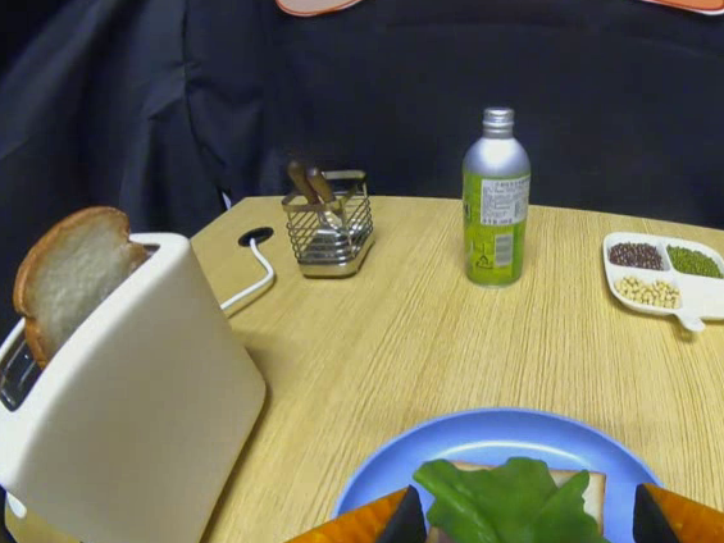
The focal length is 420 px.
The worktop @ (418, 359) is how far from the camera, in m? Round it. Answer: 0.34 m
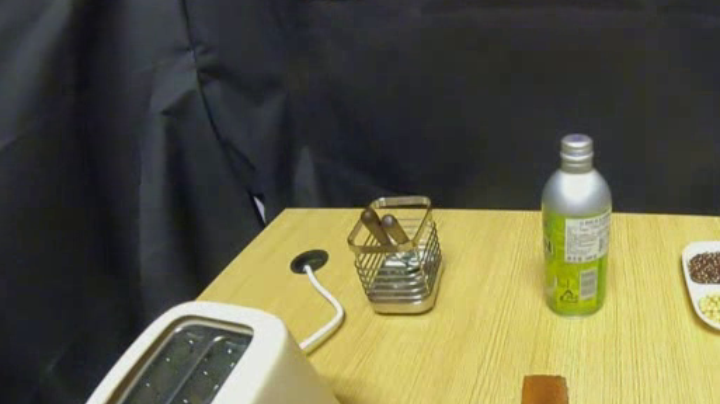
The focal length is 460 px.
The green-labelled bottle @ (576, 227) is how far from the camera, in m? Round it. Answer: 0.35 m
